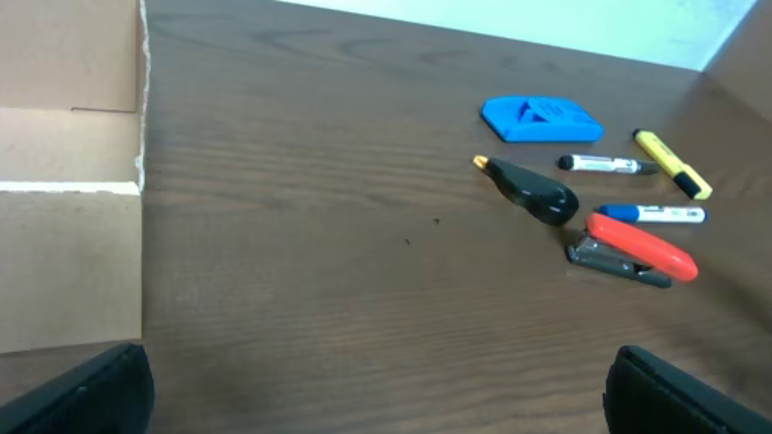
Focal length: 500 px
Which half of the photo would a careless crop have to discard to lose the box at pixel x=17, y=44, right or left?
left
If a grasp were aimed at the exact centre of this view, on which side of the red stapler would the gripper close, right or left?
left
